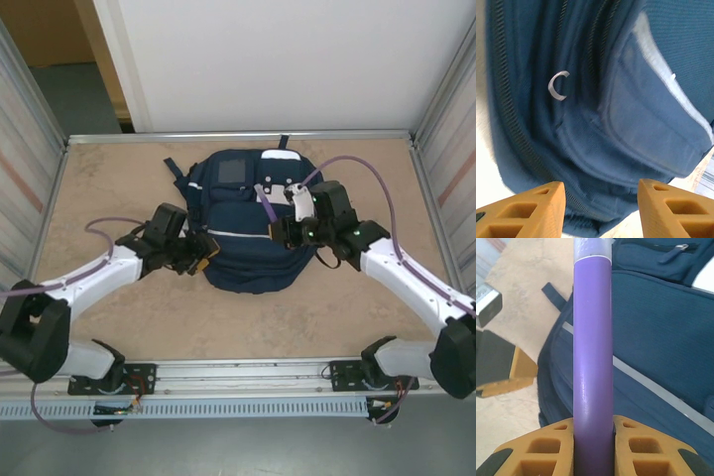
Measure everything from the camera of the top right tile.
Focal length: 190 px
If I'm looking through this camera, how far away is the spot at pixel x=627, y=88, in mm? 100 millimetres.
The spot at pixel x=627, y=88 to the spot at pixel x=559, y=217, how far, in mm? 69 millimetres.
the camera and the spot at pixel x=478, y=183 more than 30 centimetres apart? No.
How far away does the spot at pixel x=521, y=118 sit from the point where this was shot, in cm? 10.3 centimetres.
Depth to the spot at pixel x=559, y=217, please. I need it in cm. 8.3 centimetres.
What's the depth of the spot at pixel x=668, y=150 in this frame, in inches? 6.4 inches.
